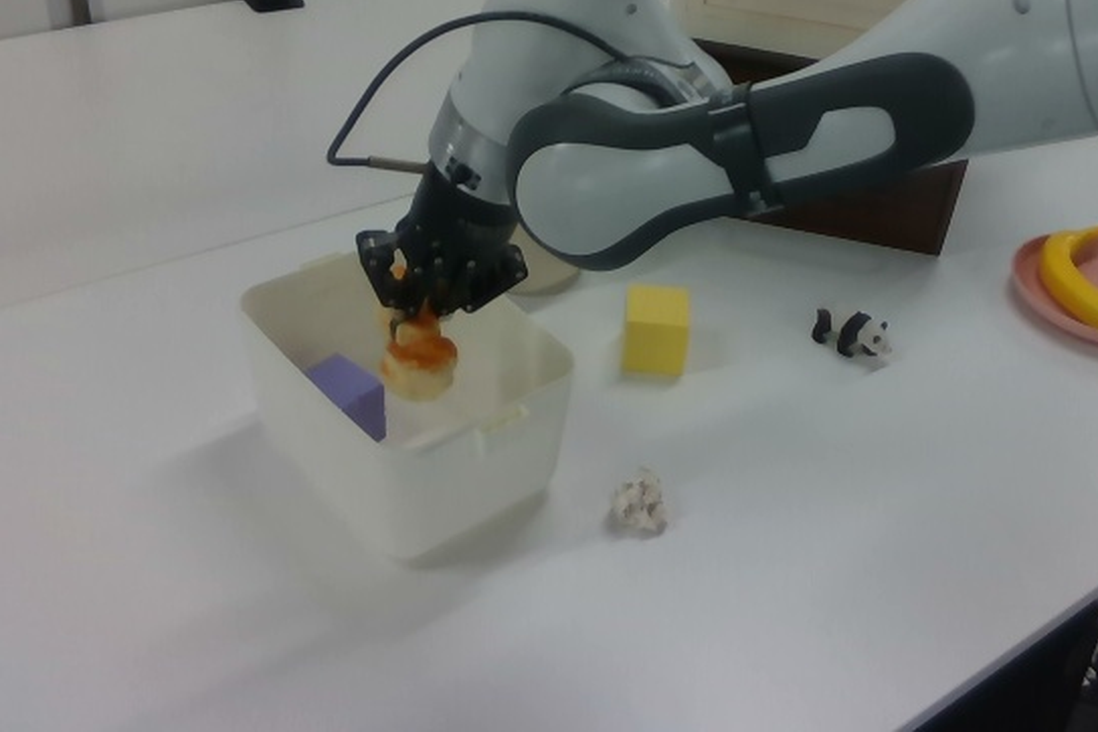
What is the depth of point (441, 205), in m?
0.827
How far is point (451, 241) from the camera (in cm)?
84.0
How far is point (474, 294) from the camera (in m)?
0.925
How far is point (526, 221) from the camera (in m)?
0.686
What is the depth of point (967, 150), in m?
0.618
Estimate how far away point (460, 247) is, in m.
0.843
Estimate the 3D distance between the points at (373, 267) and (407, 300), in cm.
4.7
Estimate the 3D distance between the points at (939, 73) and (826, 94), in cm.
5.5
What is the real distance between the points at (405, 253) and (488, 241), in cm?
6.6
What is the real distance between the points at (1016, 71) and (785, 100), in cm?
11.1
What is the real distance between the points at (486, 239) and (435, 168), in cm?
5.9
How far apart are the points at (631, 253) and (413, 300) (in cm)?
27.5
